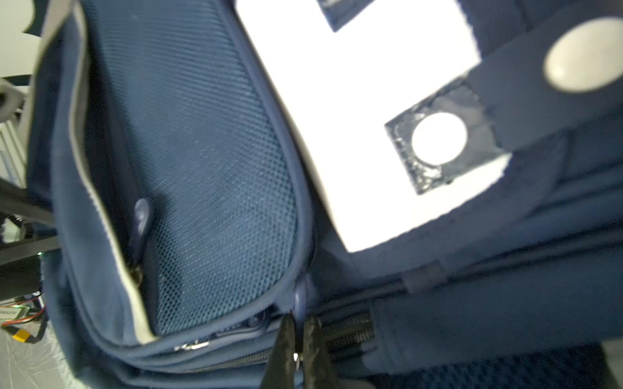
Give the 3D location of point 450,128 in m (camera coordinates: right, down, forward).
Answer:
(0.037, -0.017, 0.062)

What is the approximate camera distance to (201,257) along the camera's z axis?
9.7 centimetres

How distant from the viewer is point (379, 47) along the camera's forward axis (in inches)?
2.60

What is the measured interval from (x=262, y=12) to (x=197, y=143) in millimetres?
54

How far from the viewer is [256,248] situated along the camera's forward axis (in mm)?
88

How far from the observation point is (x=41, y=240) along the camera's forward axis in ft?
0.495

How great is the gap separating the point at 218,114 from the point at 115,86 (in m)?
0.084

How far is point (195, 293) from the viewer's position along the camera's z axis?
0.098m

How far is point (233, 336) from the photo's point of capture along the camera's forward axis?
99 millimetres

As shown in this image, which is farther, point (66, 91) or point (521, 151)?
point (66, 91)

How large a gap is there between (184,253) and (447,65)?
0.117 m

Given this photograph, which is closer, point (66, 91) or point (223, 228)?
point (223, 228)

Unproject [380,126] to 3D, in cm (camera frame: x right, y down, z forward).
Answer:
(2.1, -1.9, 6.9)

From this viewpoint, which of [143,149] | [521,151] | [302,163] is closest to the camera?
[521,151]

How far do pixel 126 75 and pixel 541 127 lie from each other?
0.561 feet

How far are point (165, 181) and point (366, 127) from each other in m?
0.095

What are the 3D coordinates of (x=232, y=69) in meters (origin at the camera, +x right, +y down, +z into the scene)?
(-0.030, -0.045, 0.084)

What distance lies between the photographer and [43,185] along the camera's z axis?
5.61 inches

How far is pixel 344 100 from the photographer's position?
7.2 cm

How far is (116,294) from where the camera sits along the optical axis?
111mm

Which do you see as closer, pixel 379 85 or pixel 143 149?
pixel 379 85

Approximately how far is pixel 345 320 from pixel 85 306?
0.140 meters

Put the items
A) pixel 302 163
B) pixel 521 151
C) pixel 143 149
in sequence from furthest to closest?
pixel 143 149
pixel 302 163
pixel 521 151
